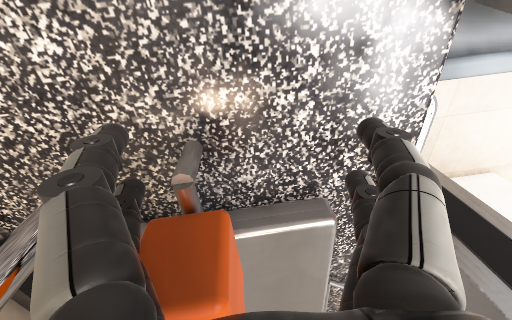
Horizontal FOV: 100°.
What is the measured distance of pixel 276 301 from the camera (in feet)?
1.192

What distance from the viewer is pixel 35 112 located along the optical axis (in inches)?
8.47

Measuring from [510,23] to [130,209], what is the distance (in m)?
0.487

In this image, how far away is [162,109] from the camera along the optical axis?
225mm

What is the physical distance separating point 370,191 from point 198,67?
182 mm

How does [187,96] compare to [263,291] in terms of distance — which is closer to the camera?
[187,96]

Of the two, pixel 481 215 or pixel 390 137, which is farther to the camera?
pixel 481 215

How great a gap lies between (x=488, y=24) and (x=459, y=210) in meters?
0.693

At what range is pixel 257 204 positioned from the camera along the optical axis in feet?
1.015

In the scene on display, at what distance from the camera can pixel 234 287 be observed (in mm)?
153

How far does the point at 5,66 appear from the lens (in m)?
0.192

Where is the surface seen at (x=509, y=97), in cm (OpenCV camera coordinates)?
(150.5, -37.1, 128.1)

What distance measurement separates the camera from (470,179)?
5.074ft

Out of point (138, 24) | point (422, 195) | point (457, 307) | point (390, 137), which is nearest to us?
point (457, 307)

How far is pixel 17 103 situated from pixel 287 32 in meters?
0.268

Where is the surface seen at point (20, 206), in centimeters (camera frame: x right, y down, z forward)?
(-29.8, 5.9, 27.3)

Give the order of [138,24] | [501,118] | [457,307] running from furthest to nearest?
1. [501,118]
2. [138,24]
3. [457,307]

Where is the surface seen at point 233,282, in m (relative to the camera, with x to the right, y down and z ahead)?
(-0.016, 0.086, 0.151)

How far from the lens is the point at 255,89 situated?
0.223m

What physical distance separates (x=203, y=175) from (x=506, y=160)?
2.258 meters

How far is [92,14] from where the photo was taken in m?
0.179

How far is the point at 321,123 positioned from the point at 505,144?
2.030m

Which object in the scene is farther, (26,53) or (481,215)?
(481,215)
